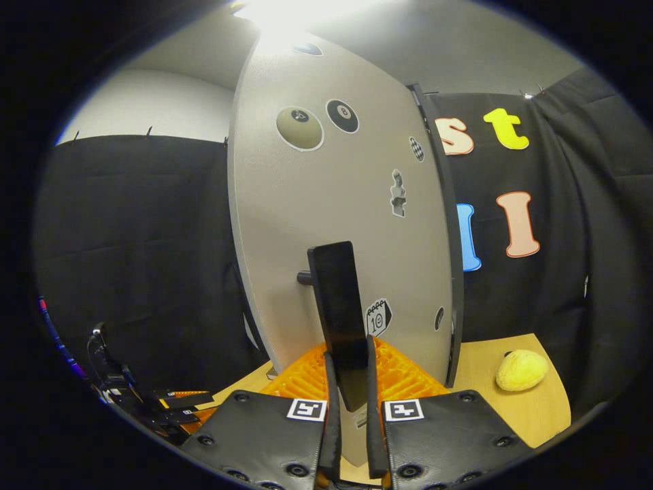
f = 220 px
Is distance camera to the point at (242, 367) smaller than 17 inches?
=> No.
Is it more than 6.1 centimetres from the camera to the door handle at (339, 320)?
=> Yes.
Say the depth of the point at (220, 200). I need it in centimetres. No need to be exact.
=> 117
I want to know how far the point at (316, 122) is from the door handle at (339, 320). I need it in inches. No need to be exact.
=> 6
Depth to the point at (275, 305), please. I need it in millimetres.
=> 116
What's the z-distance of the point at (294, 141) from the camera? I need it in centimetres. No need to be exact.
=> 13
